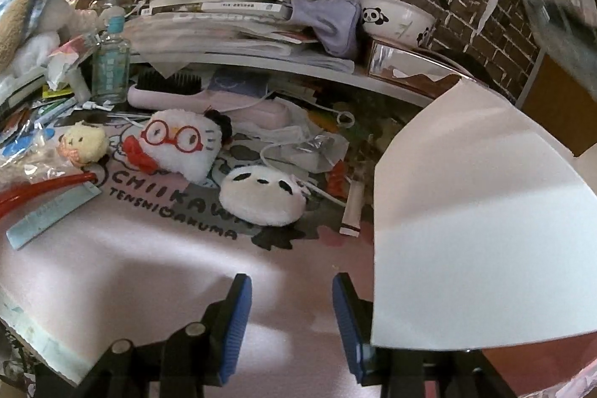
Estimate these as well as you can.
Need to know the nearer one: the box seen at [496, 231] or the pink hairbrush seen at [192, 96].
The box
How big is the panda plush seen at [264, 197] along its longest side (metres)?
0.059 m
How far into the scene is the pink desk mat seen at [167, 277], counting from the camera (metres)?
0.128 m
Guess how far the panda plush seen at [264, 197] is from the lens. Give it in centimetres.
16.0 cm
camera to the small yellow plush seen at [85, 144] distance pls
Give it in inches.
5.9 in
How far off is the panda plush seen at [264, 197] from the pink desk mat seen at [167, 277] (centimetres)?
7.6 cm
